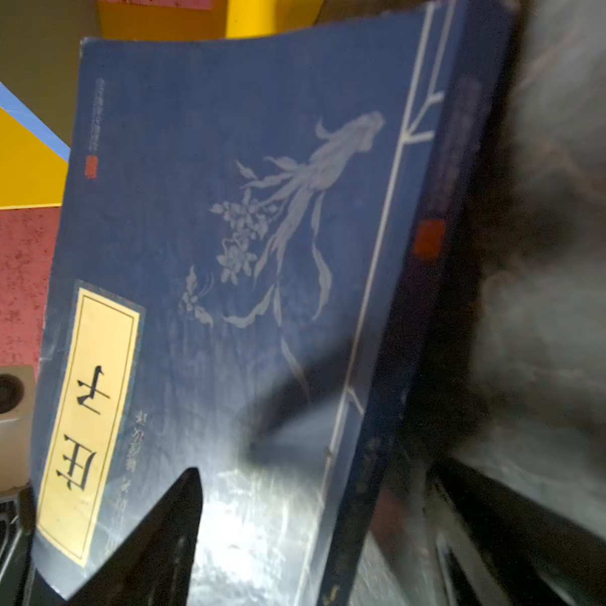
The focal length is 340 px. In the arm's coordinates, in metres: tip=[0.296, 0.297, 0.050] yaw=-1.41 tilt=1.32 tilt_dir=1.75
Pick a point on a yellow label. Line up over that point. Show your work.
Yellow label: pixel (87, 420)
Spot straight below the gripper: (305, 489)
Offset right in the image: about -0.048 m
Offset up in the image: about -0.006 m (as if seen from straight overhead; perspective puts the point's pixel above the landing spot)
Image right, in the arm's axes = (cos(yaw), sin(yaw)) = (cos(-1.41), sin(-1.41)) = (0.160, -0.987)
Image up, in the arm's axes = (-sin(yaw), cos(yaw)) = (0.987, 0.160)
Move = offset right * image right + offset up * image up = -0.048 * (0.160, -0.987) + (-0.006) * (0.987, 0.160) = (-0.014, 0.046) m
Goal = tip + move = (0.296, 0.297) + (-0.014, 0.046) = (0.282, 0.343) m
Distance to move = sqrt((-0.014)^2 + 0.046^2) = 0.048 m
Lined up before moving (within 0.02 m)? 0.048 >= 0.02, so no
